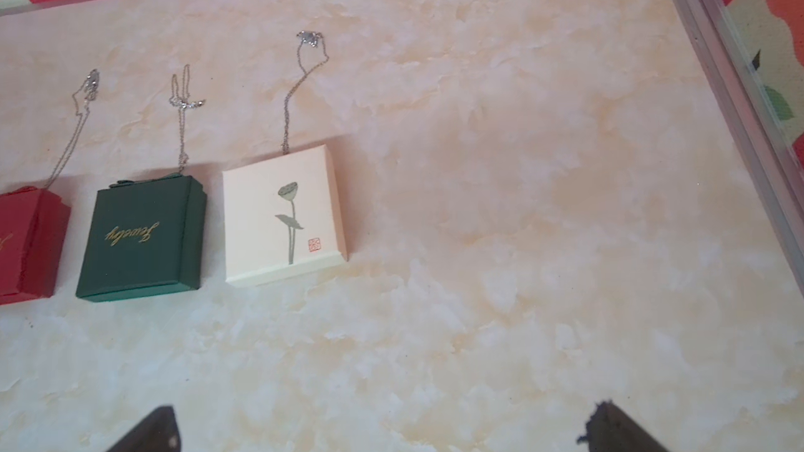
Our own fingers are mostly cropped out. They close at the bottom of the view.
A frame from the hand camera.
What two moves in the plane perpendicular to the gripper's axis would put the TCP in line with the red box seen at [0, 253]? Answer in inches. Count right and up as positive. [-12.4, -4.2]
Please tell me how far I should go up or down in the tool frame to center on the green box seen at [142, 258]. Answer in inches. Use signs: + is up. -3.9
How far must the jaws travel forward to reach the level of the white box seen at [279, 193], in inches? 9.1
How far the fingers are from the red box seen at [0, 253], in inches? 15.7
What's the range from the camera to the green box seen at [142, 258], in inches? 12.7
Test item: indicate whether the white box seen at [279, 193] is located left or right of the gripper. left
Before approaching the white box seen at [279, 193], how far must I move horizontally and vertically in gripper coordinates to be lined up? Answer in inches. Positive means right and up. [-3.2, -2.3]
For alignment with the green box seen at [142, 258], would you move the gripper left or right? left
